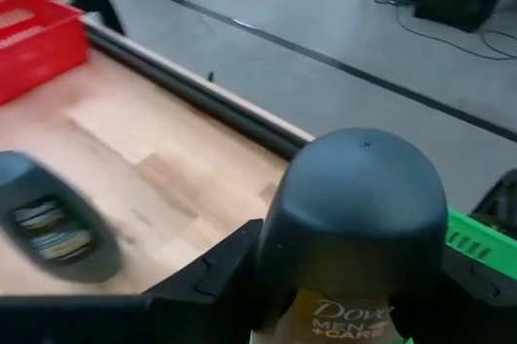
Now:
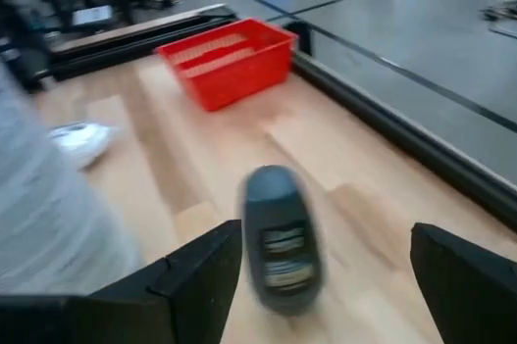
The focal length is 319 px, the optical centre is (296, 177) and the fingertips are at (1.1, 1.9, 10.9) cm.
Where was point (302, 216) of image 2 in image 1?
[51, 191]
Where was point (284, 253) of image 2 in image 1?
[44, 227]
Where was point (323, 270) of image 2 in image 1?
[113, 232]
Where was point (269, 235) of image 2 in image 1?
[20, 214]
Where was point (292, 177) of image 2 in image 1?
[31, 157]
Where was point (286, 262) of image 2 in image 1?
[53, 234]
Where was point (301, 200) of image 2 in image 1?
[48, 176]
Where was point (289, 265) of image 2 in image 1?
[58, 236]
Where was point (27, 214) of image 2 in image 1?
out of view
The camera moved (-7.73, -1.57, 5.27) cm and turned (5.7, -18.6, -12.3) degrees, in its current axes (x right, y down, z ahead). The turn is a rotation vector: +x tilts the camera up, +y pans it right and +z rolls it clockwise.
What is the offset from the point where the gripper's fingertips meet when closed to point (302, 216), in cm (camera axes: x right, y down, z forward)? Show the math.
In image 1: (51, 191)
Lens distortion: small
Without the rotation = (51, 191) rotated by (-5.7, 18.6, 12.3) degrees = (185, 184)
Shift in x = 185 − 302 = -117 px
Pixels from centre = 185 − 296 = -111 px
Depth = (focal length × move right − pixels from centre × move ahead) ÷ shift = (319 × (-7.73) − (-111) × 5.27) ÷ (-117) = (-2465.87 − (-584.97)) ÷ (-117) = -1880.9 ÷ (-117) = 16.1 cm
Right of the camera = (x − centre x) × depth ÷ focal length = (302 − 296) × 16.1 ÷ 319 = 0.3 cm
Down from the camera = (y − centre y) × depth ÷ focal length = (216 − 177) × 16.1 ÷ 319 = 2.0 cm
From the fingertips = (right, down, depth) − fingertips = (0.3, 2.0, 16.1) − (1.1, 1.9, 10.9) = (-0.8, 0.1, 5.2) cm
If I closed now, would that point be between the fingertips? no
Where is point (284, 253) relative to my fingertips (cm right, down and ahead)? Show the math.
In image 1: (44, 227)
Lens distortion: small
Without the rotation = (44, 227) rotated by (-5.7, 18.6, 12.3) degrees = (173, 212)
Shift in x = 173 − 284 = -111 px
Pixels from centre = 173 − 296 = -123 px
Depth = (focal length × move right − pixels from centre × move ahead) ÷ shift = (319 × (-7.73) − (-123) × 5.27) ÷ (-111) = (-2465.87 − (-648.21)) ÷ (-111) = -1817.66 ÷ (-111) = 16.4 cm
Right of the camera = (x − centre x) × depth ÷ focal length = (284 − 296) × 16.4 ÷ 319 = -0.6 cm
Down from the camera = (y − centre y) × depth ÷ focal length = (253 − 177) × 16.4 ÷ 319 = 3.9 cm
From the fingertips = (right, down, depth) − fingertips = (-0.6, 3.9, 16.4) − (1.1, 1.9, 10.9) = (-1.7, 2.0, 5.5) cm
If I closed now, would that point be between the fingertips? no
